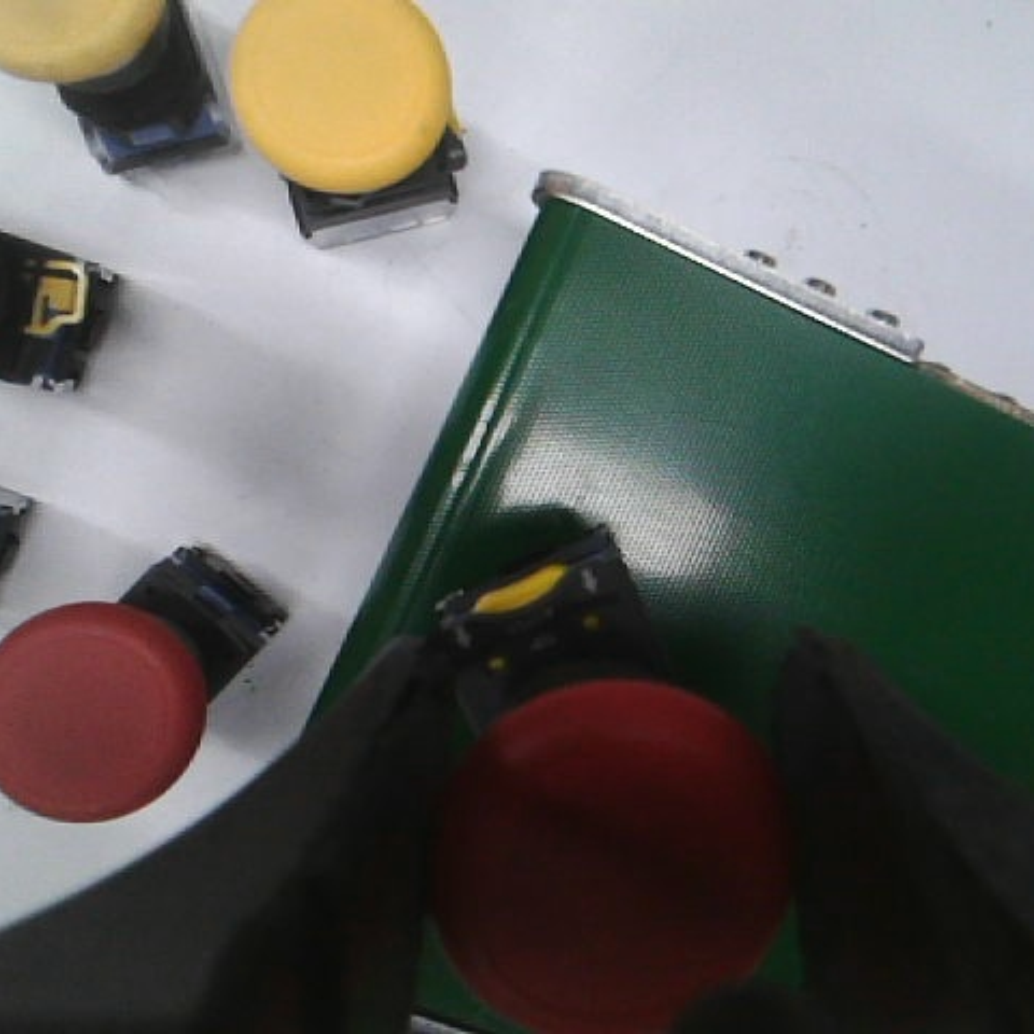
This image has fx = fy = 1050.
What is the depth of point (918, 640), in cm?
21.2
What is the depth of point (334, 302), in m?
0.262
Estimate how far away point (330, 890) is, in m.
0.081
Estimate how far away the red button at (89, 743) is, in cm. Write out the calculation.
Actual size ≈ 3.7 cm
Opposite edges: (89, 604), (89, 819)
Size in the image = 819 - 604 = 215 px
Depth = focal length * actual size / size in the image = 1050 * 3.7 / 215 = 18.1 cm
